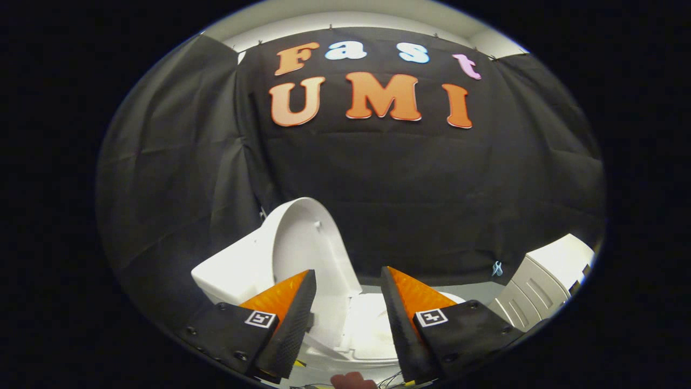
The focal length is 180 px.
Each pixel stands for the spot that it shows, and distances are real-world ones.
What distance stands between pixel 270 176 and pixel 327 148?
415 mm

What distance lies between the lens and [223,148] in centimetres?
80.9

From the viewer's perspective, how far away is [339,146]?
0.913 m

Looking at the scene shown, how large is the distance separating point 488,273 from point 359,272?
1.076 metres

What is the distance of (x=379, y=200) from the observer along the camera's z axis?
0.977 m

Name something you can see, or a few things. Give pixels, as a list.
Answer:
- tank [232,267]
- toilet lid [307,243]

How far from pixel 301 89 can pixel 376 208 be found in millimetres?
935

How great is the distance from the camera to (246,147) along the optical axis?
0.938m

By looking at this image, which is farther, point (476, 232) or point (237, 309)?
point (476, 232)

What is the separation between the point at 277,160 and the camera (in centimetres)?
97.5

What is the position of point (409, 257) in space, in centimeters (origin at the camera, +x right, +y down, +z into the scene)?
(39.0, 41.6, 105.6)

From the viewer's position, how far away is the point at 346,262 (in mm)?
462

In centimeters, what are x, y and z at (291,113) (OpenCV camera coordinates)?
(-34.2, -59.2, 87.7)

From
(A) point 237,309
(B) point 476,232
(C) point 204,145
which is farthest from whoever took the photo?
(B) point 476,232

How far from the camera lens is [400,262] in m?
1.077

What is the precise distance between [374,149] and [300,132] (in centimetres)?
43.8

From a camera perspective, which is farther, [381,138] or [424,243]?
[424,243]

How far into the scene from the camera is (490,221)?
909 millimetres
